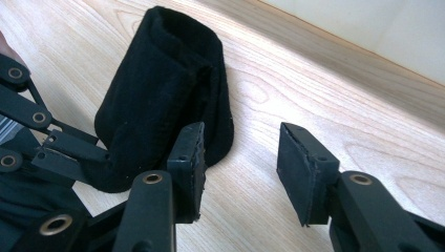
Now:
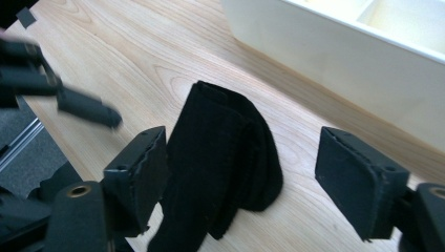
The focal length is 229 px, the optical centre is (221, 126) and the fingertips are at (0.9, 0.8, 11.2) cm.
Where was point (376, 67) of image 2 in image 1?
out of view
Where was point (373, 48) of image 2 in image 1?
out of view
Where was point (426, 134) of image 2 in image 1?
[411, 56]
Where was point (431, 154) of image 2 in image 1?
[417, 84]
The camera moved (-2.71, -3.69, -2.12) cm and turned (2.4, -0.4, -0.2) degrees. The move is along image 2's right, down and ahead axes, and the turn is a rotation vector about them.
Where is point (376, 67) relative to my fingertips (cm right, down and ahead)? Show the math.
Match in image 1: out of view, so can't triangulate
Depth: about 12.5 cm
Right of the camera: about 8.6 cm
Down from the camera: about -3.3 cm
From the fingertips = (right, down, depth) - fingertips = (8.6, -3.3, 12.5) - (0.9, 0.8, 11.2) = (7.7, -4.1, 1.3) cm
Between the fingers? no
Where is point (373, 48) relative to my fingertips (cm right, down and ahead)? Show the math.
Match in image 1: out of view, so can't triangulate
Depth: about 11.7 cm
Right of the camera = (x - centre x) * depth / focal length = (373 - 221) * 11.7 / 229 = 7.8 cm
Down from the camera = (y - centre y) * depth / focal length = (48 - 126) * 11.7 / 229 = -4.0 cm
From the fingertips = (right, down, depth) - fingertips = (7.8, -4.0, 11.7) - (0.9, 0.8, 11.2) = (6.9, -4.8, 0.5) cm
Between the fingers? no
